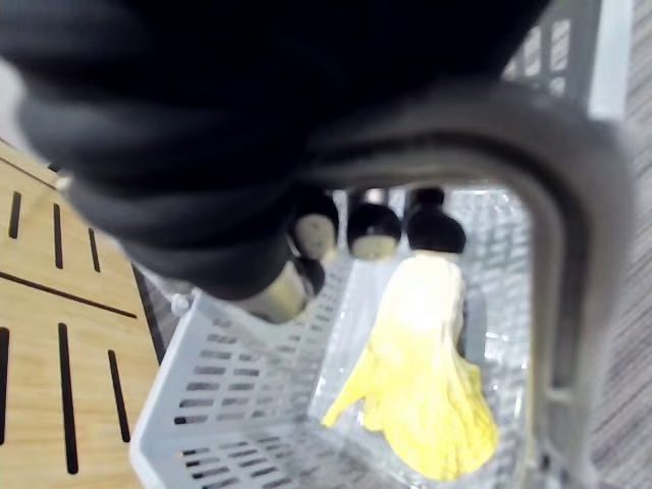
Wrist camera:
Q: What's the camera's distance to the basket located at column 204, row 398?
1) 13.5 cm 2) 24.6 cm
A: 2
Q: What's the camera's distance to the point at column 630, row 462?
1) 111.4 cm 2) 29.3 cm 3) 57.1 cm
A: 2
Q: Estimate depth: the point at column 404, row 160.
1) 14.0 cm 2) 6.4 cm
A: 2
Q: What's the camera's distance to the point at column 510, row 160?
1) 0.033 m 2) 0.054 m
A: 2
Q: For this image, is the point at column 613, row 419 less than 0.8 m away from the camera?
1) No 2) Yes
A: 2
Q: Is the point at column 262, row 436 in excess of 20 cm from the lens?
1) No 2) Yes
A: 2
